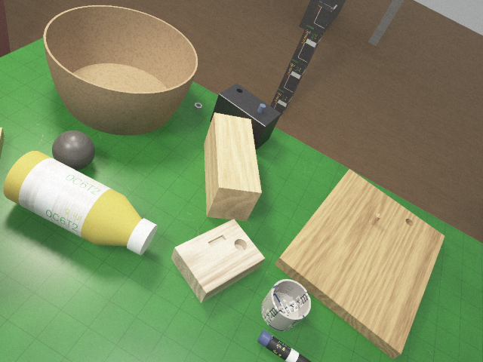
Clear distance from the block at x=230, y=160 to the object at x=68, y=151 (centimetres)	11.9 cm
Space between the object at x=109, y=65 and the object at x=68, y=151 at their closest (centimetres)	2.9 cm
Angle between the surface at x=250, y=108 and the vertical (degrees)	90°
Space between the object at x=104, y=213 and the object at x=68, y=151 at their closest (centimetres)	0.9 cm
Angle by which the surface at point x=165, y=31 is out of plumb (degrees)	4°
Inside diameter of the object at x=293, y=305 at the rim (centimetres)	3.4 cm
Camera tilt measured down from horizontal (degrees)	46°
